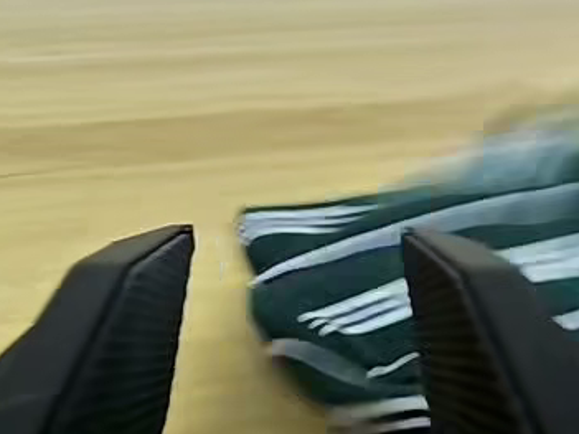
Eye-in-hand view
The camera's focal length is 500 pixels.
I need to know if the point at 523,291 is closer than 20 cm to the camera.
yes
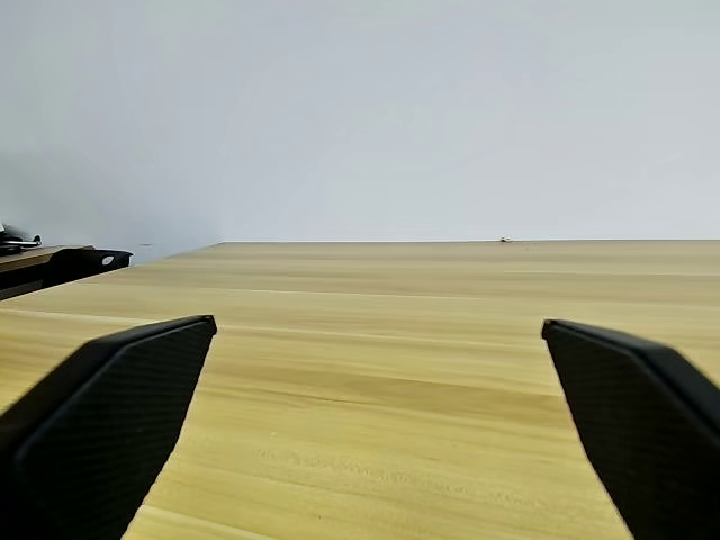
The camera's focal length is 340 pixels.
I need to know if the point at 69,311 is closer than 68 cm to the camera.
yes
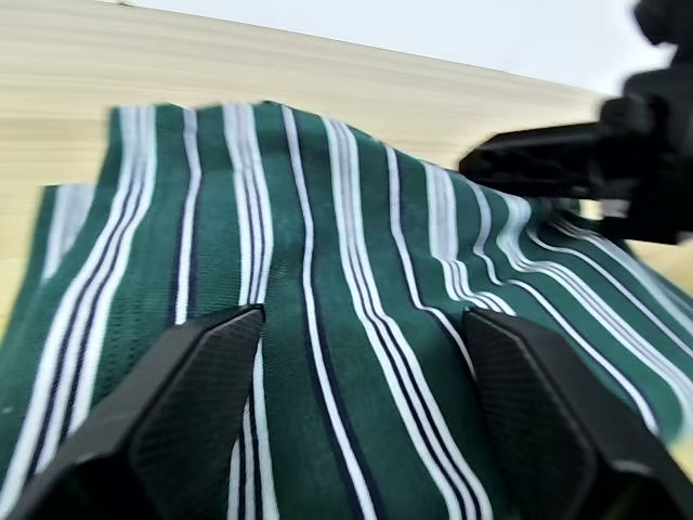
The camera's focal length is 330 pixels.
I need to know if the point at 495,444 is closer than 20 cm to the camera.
yes
